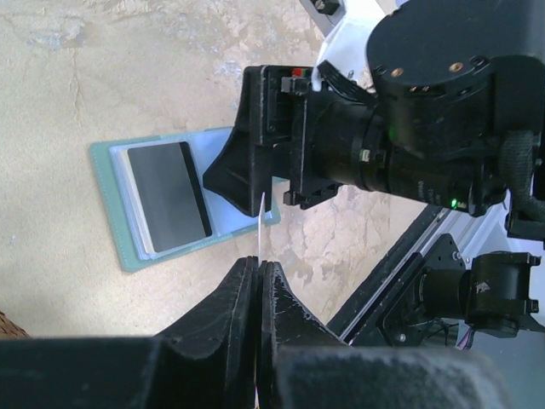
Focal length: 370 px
(1) Would you say pixel 229,244 or pixel 106,100 is farther from the camera?
Solution: Pixel 229,244, by depth.
(2) Would you say the black card at 169,198 or pixel 386,69 is farther from the camera?
Solution: The black card at 169,198, by depth.
(3) Would you say pixel 413,293 or pixel 490,129 is farther from the camera?
Solution: Pixel 413,293, by depth.
(4) Would you say pixel 337,224 or pixel 205,244 is farther from the camera?
Solution: Pixel 337,224, by depth.
(5) Estimate the true distance between the black card at 169,198 and pixel 229,244.
Solution: Close to 7.1 cm.
(6) Roughly how far is pixel 205,244 from pixel 106,100 in the actual scene?
Solution: It's about 14.7 cm.
(7) How distant is pixel 490,129 from pixel 386,69?
Solution: Looks like 5.8 cm.
